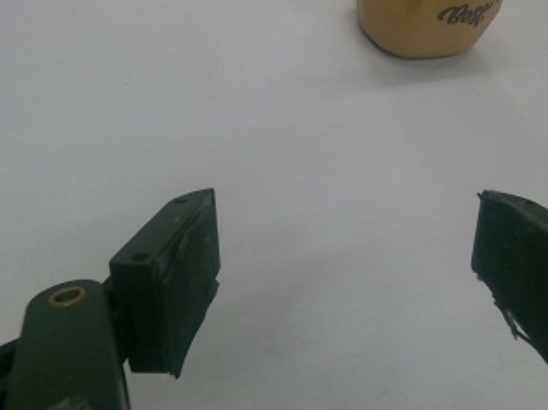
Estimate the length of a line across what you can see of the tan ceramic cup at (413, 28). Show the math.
Real size: about 7.3 cm
Opposite edges: (362, 28), (486, 28)
Size in the image = 486 - 362 = 124 px
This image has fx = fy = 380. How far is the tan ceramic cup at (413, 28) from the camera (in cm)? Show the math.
Distance from the camera = focal length * real size / size in the image = 380 * 7.3 / 124 = 22.4 cm
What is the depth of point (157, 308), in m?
0.067
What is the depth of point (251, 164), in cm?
17.3
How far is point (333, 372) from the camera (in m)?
0.129
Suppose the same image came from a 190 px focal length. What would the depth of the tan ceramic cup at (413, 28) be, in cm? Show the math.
Distance from the camera = focal length * real size / size in the image = 190 * 7.3 / 124 = 11.2 cm
